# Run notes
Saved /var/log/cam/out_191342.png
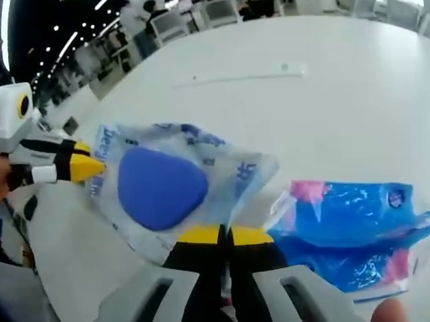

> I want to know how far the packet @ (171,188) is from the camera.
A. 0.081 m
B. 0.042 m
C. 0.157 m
C
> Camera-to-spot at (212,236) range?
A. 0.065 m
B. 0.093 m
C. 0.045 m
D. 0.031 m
B
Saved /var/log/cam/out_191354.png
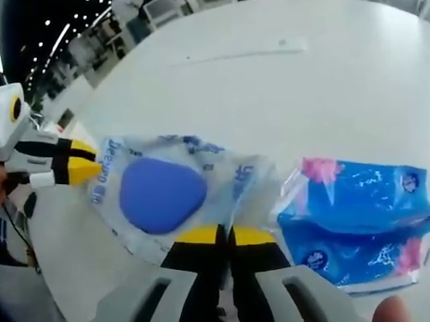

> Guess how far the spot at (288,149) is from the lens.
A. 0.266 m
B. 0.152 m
B
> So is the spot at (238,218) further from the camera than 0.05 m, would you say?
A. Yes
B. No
A
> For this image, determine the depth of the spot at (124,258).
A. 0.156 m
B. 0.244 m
A
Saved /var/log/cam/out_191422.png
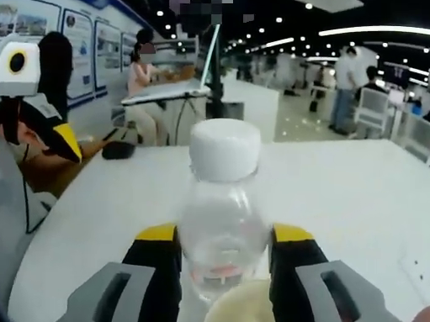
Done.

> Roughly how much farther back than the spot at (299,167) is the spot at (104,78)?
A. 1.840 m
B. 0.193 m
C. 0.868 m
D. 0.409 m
A
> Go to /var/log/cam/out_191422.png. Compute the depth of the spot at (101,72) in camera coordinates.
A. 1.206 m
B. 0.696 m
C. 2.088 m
C
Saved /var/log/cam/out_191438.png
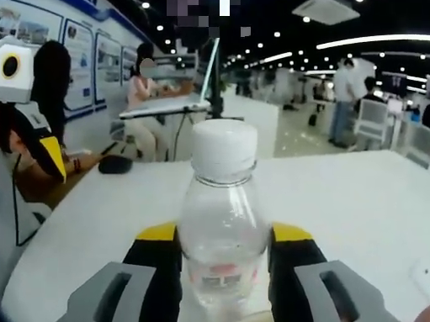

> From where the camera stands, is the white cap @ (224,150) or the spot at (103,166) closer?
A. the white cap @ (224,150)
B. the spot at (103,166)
A
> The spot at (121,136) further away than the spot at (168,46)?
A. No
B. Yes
A
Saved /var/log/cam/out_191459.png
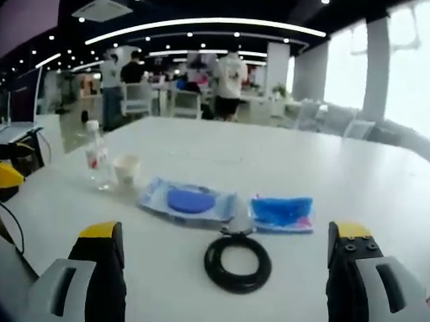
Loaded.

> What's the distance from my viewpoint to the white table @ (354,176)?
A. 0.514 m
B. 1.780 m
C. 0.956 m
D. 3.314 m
A
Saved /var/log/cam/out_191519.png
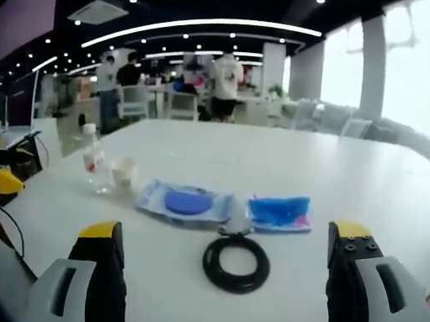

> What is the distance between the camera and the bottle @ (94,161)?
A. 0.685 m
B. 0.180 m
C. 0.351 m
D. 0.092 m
C
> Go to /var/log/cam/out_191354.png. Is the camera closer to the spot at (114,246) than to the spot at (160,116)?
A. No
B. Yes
B
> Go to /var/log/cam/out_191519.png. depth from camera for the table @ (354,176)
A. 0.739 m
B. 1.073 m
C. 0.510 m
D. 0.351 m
C
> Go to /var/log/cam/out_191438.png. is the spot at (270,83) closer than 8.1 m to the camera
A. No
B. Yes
B
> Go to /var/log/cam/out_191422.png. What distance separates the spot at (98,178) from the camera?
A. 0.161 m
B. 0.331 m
B
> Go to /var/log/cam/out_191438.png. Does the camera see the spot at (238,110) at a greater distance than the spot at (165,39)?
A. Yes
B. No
B
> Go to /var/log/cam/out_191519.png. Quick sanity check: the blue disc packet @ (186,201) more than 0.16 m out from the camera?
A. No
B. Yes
B
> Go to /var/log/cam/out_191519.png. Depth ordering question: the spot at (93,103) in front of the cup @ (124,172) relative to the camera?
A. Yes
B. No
B
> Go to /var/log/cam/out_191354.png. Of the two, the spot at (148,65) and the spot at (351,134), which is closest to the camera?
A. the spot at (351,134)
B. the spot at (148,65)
A
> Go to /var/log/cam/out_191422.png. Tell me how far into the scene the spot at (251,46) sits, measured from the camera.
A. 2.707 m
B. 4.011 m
B
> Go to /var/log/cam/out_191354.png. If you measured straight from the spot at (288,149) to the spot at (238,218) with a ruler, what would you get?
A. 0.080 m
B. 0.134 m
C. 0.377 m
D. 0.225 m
A
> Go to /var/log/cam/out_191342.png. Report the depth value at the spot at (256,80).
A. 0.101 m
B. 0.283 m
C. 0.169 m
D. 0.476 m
B
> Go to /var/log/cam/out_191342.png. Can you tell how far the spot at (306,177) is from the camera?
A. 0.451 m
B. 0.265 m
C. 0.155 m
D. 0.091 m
C
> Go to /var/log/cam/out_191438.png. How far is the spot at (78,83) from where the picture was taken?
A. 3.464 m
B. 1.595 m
B
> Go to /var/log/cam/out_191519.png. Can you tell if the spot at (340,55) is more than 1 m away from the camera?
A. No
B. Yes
B
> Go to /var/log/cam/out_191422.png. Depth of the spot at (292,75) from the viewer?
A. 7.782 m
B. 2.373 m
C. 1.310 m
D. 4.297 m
D
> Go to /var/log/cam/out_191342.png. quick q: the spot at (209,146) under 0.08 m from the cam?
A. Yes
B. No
B
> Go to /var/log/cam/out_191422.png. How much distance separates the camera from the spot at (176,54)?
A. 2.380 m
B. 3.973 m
B
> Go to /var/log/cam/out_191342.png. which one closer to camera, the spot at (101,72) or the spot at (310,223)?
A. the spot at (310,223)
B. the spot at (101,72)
A
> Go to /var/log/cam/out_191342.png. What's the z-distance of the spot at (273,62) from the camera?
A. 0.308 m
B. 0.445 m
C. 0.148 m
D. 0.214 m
A
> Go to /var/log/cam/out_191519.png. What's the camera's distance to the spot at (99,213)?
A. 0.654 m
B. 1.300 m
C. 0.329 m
C
